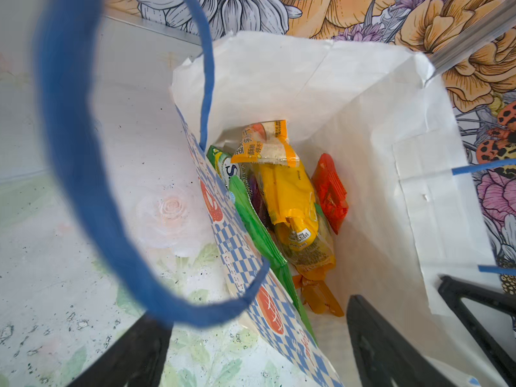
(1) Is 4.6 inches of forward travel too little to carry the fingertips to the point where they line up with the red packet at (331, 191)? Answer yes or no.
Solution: yes
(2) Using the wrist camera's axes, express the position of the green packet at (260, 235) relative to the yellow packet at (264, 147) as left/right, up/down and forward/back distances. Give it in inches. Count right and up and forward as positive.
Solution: [-0.2, -3.5, -1.9]
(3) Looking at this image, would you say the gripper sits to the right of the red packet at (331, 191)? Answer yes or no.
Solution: no
